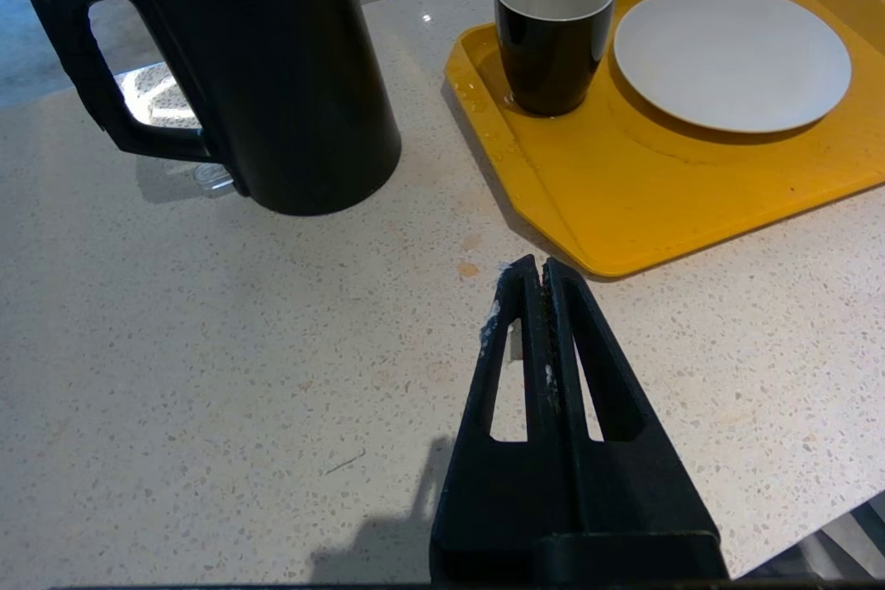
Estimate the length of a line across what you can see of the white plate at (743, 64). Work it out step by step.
Physical span ≈ 19.7 cm
Opposite edges: (618, 64), (850, 64)
Apparent span = 850 − 618 = 232 px
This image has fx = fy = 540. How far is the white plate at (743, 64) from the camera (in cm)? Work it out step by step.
Depth = focal length × physical span ÷ apparent span = 540 × 19.7 ÷ 232 = 45.9 cm
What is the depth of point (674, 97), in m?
0.449
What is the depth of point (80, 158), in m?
0.458
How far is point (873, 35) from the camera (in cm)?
49.4
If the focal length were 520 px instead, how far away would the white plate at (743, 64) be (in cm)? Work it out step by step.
Depth = focal length × physical span ÷ apparent span = 520 × 19.7 ÷ 232 = 44.2 cm
